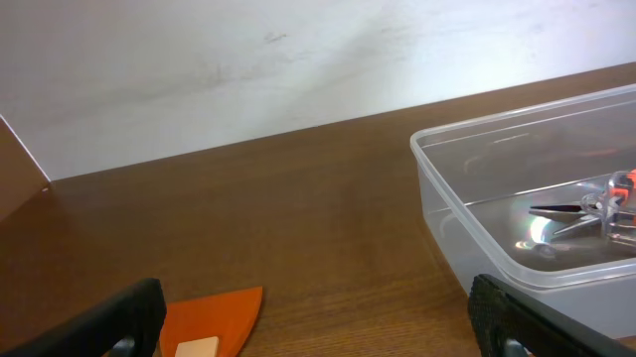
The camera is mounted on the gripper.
If this photo were printed mirror-reversed across a two-page spread, which page would the orange scraper near (213,316) be on, right or left? Answer: right
With the camera's leftward direction counted as positive, is the sideways correction the gripper needs to line up with the orange scraper near (213,316) negative or positive? Answer: positive
